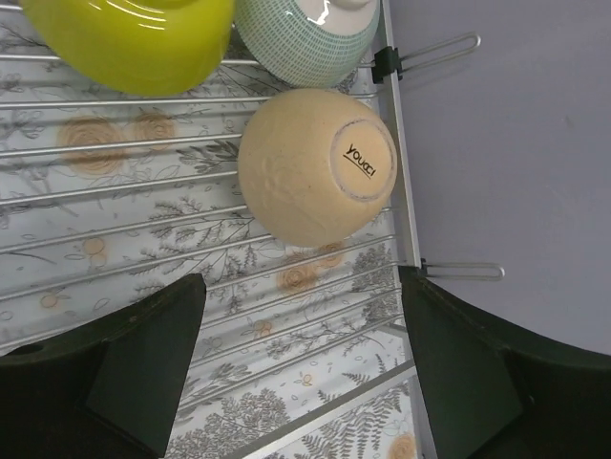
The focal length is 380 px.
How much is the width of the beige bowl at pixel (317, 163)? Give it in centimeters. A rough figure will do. roughly 10 centimeters
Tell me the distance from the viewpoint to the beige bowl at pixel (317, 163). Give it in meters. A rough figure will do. roughly 0.21 meters
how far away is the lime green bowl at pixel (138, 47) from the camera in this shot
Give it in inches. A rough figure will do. roughly 7 inches
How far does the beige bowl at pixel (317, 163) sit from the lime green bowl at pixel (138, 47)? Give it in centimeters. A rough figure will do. roughly 10 centimeters
